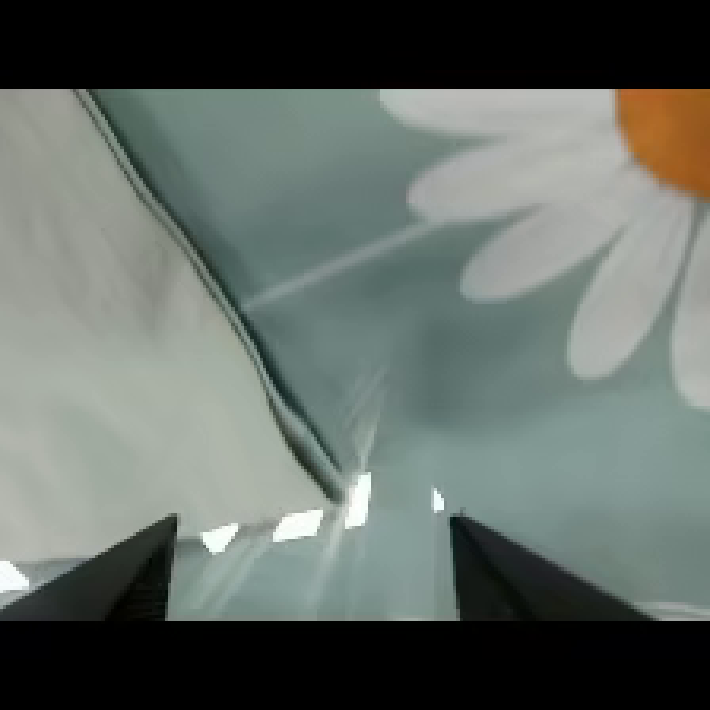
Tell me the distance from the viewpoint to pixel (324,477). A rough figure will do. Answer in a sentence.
It's roughly 0.22 meters from the lens.
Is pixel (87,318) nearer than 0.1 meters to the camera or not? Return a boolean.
false
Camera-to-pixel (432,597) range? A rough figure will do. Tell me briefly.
Looks like 0.23 meters.
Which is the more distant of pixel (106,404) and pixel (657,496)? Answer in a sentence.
It's pixel (106,404).
